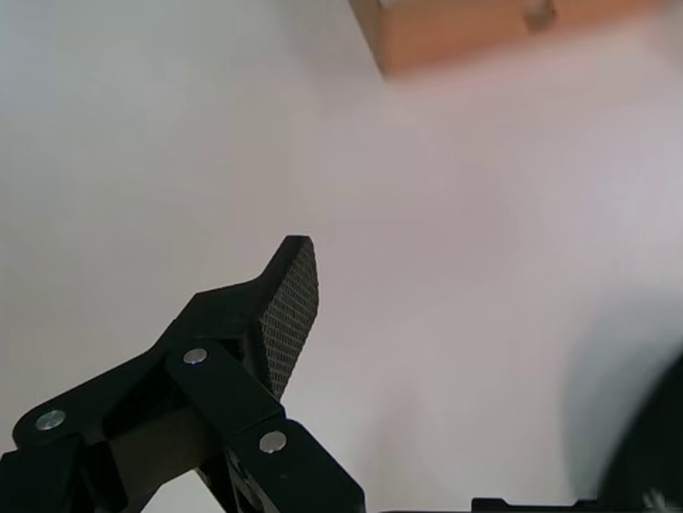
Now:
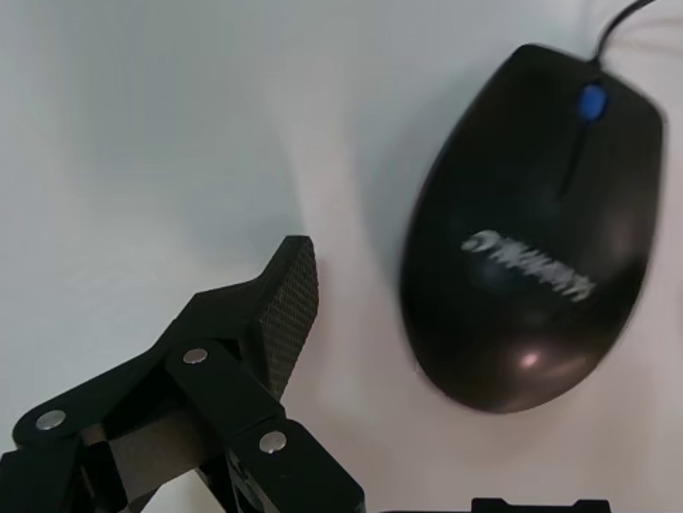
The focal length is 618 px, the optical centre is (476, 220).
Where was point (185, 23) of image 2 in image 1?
[465, 287]
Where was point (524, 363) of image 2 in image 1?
out of view
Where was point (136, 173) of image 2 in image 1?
[431, 393]
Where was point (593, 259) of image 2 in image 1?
out of view
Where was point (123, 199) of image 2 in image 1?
[422, 411]
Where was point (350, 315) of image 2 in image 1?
out of view
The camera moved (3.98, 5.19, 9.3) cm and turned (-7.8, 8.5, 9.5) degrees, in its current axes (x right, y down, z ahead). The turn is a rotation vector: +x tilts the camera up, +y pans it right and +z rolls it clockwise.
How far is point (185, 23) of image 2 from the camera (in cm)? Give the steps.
Match in image 1: (465, 287)
Lens distortion: small
With the camera's turn undone = (465, 287) rotated by (7.8, -8.5, -9.5) degrees = (377, 212)
Shift in x = 377 − 185 = 192 px
Pixels from centre = 377 − 476 = -99 px
Depth = (focal length × move right − pixels from centre × move ahead) / shift = (618 × 3.98 − (-99) × 9.3) / 192 = (2459.64 − (-920.7)) / 192 = 3380.34 / 192 = 17.6 cm
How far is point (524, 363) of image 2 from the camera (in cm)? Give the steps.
Match in image 1: out of view, so can't triangulate
Estimated depth ≈ 13.6 cm
